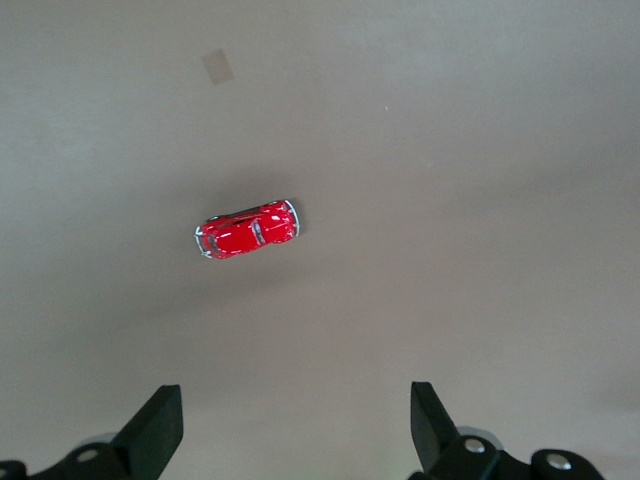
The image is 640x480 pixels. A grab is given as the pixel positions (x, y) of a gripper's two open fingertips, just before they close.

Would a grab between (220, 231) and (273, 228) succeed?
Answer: No

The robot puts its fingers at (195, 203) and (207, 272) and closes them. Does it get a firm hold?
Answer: No

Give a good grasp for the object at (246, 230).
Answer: [[237, 205], [255, 253]]

